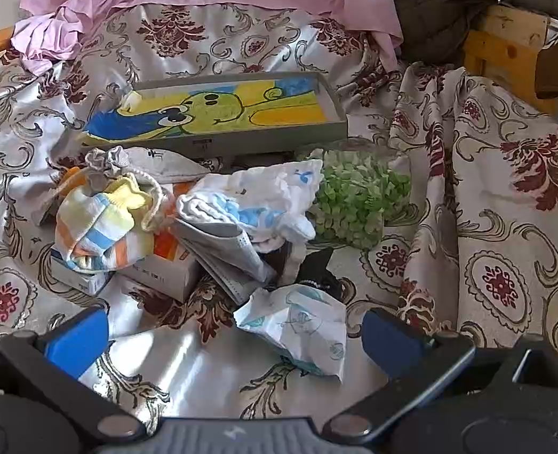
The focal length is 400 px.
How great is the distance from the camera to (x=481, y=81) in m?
0.574

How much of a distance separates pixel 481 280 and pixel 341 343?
0.145m

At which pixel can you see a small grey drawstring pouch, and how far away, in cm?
(105, 163), 33.1 cm

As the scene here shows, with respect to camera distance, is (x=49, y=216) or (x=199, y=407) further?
(x=49, y=216)

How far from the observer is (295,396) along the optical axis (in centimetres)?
26.0

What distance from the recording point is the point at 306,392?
0.262m

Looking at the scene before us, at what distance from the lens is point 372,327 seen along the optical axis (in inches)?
4.74

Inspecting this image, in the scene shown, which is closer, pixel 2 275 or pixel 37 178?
pixel 2 275

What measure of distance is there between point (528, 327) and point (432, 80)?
52.2cm

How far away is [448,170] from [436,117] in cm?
13.7

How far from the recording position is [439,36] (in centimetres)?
77.2

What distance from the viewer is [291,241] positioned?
313mm

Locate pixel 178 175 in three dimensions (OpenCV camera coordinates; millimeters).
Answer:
(-104, -53, 403)

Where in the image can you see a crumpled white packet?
(298, 324)

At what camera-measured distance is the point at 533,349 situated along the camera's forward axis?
7.5 cm

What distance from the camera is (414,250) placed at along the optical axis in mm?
342

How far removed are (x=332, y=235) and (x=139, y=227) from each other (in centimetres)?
20.6

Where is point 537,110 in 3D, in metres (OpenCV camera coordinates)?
(0.426, -0.182, 0.523)

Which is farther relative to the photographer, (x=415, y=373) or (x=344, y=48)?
(x=344, y=48)
